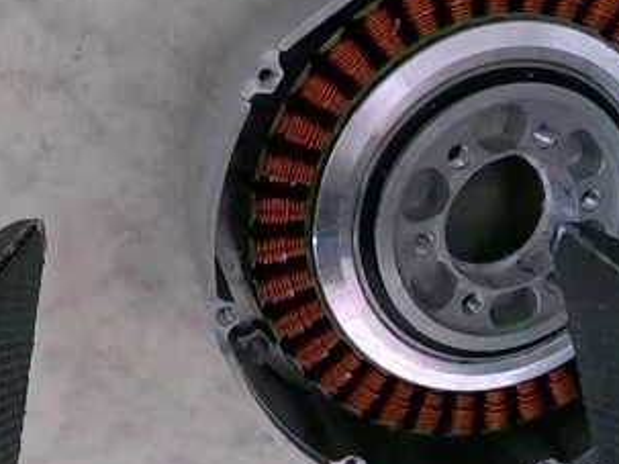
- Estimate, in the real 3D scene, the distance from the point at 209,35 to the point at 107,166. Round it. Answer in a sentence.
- The Euclidean distance from the point at 209,35 to the point at 107,166 measures 3 centimeters.
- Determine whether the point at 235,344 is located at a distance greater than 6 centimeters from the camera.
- Yes
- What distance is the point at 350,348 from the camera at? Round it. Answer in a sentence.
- Looking through the camera, the point at 350,348 is about 14 centimeters away.
